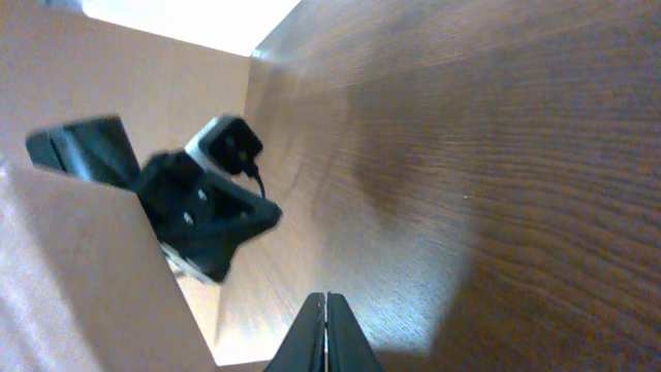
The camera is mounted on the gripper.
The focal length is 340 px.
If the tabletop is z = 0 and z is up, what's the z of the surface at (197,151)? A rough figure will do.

It's 12 centimeters up.

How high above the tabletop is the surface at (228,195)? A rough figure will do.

It's 10 centimeters up.

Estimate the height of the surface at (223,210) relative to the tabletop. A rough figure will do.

Its height is 10 centimeters.

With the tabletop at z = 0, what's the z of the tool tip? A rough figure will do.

The drop is 10 centimeters.

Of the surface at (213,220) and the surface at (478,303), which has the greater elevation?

The surface at (213,220) is higher.

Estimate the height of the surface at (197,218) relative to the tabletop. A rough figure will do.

It's 12 centimeters up.

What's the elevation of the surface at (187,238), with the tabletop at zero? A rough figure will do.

Its height is 13 centimeters.

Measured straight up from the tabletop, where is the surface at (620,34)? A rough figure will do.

It's 0 centimeters up.

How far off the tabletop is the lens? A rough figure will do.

The camera is at 14 centimeters.

